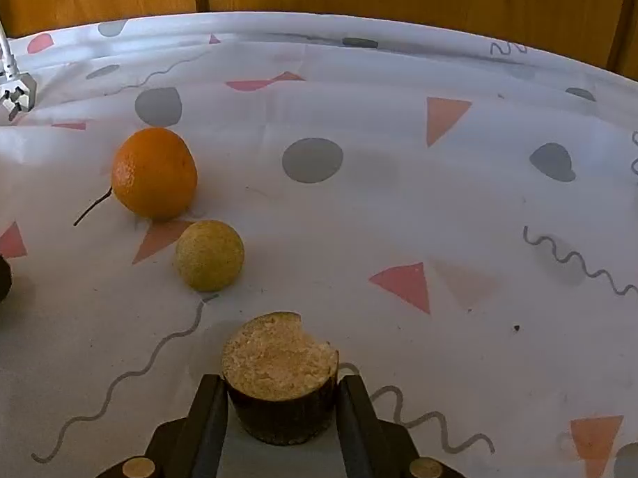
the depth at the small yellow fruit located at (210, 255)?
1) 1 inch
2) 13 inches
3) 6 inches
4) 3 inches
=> 3
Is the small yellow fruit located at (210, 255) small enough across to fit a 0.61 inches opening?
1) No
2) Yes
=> 1
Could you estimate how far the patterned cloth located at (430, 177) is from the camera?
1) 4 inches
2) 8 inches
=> 2
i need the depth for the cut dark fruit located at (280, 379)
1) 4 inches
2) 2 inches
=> 1
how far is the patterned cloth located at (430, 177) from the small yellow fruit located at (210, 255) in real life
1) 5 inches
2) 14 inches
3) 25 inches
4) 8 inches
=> 1
